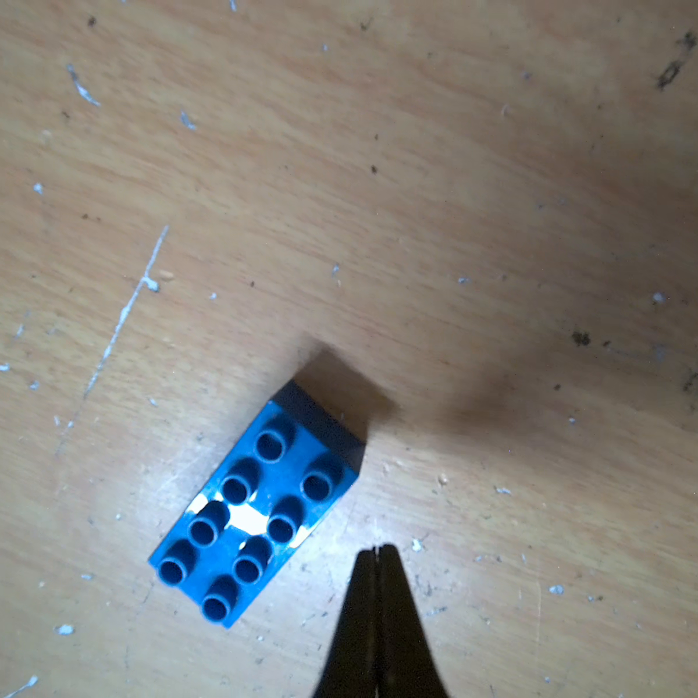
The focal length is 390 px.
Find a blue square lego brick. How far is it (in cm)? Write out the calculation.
Location: (287, 471)
Endpoints: (183, 592), (331, 417)
Span in the image = sqrt((331 - 183)^2 + (592 - 417)^2) = 229 px
Actual span ≈ 6.3 cm
Distance from the camera = focal length * actual span / span in the image = 390 * 6.3 / 229 = 10.7 cm
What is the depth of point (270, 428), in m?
0.099
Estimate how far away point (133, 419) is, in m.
0.127
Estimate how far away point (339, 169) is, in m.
0.109
